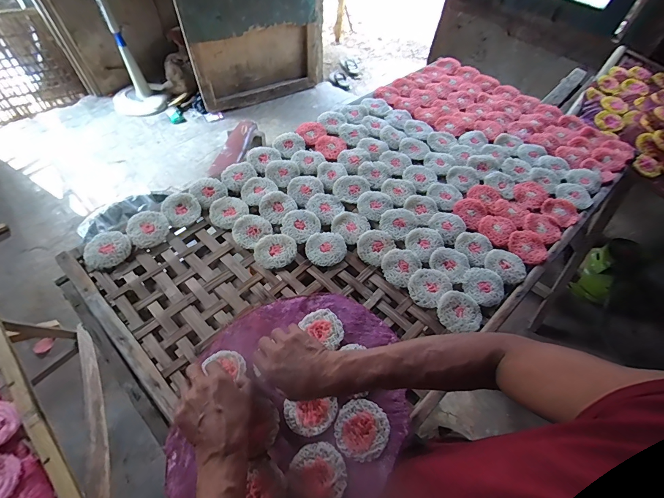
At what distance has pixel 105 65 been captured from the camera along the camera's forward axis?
2.068 m

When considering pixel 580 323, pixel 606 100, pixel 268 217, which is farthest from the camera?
pixel 580 323

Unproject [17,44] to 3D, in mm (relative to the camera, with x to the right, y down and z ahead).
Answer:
(-1757, -1141, 1876)

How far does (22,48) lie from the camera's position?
189.9 cm

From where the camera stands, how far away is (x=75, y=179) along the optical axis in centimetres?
185.1

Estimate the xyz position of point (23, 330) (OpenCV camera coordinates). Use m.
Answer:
(-0.910, 0.240, 0.989)

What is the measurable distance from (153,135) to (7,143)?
2.536 feet

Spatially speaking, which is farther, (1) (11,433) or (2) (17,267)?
(2) (17,267)

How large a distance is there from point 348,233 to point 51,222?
5.759ft

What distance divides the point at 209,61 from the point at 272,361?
1.999 meters

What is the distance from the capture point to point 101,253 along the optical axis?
614mm

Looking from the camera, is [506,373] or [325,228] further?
[325,228]

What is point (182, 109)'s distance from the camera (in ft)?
7.092

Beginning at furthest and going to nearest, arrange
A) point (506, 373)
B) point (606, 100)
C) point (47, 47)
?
1. point (47, 47)
2. point (606, 100)
3. point (506, 373)

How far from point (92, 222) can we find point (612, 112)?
1.936 metres

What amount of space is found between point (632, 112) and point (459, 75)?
491mm

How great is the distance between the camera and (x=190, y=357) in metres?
0.540

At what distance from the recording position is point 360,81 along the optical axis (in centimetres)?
245.8

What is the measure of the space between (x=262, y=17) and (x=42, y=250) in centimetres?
166.9

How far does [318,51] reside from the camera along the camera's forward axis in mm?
2223

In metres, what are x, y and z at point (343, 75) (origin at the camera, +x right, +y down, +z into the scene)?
(0.085, -1.265, 2.445)

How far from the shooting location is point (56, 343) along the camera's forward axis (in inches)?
55.45

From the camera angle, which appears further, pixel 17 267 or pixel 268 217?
pixel 17 267
